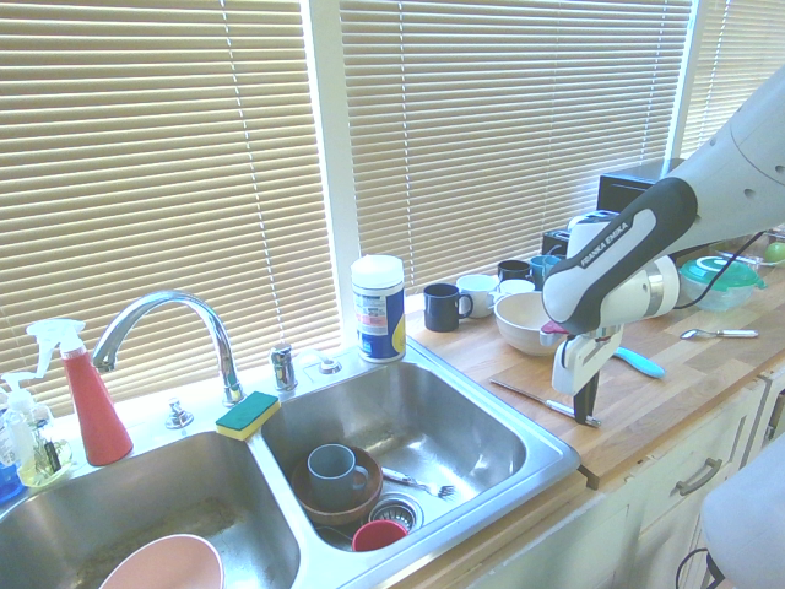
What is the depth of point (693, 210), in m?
0.462
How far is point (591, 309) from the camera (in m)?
0.590
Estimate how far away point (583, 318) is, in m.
0.601
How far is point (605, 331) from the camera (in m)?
0.732
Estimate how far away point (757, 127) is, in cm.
41.0
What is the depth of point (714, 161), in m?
0.452
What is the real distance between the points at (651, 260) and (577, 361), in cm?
23.8
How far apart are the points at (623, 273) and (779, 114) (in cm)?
19.6
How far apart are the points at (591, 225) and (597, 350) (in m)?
0.213
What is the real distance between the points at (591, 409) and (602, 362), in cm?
8.7
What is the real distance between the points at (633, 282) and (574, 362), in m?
0.156
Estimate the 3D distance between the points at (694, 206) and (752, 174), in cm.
5.0
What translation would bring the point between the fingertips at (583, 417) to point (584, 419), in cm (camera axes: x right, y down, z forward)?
-0.3, -0.1, -1.4
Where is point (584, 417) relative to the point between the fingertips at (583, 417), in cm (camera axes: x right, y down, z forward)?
-0.4, -0.4, -1.5
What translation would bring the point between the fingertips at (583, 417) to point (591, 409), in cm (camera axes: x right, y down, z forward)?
1.0, -1.7, -1.1
